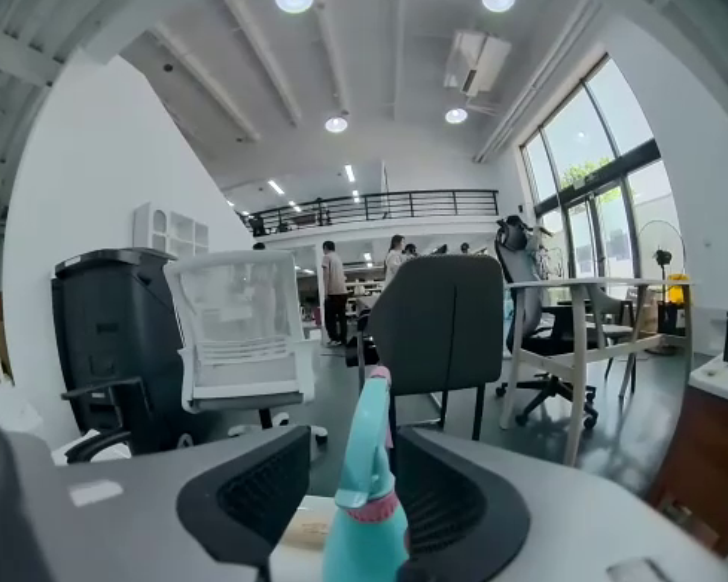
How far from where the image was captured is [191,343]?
63.9 cm

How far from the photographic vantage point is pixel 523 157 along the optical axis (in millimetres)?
4008

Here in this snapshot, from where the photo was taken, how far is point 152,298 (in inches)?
29.75

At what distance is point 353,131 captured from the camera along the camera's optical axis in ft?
16.626

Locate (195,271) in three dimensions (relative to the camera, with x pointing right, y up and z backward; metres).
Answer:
(-0.513, 0.071, -0.587)

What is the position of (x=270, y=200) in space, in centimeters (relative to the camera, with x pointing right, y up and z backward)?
(-253.0, 254.6, -572.7)

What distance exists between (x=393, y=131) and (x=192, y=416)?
21.270ft

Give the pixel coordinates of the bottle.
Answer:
(366, 545)

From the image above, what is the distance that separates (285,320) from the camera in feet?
2.392

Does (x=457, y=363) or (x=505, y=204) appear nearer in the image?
(x=457, y=363)

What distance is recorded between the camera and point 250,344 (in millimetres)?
700

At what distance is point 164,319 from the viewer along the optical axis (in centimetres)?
81.1

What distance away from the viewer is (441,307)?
58.8 centimetres

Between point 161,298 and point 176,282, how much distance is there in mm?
415

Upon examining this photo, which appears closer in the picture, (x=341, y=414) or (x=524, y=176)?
(x=341, y=414)

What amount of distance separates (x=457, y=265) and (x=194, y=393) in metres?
0.903

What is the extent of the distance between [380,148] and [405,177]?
0.978m

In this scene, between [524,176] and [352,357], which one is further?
[524,176]
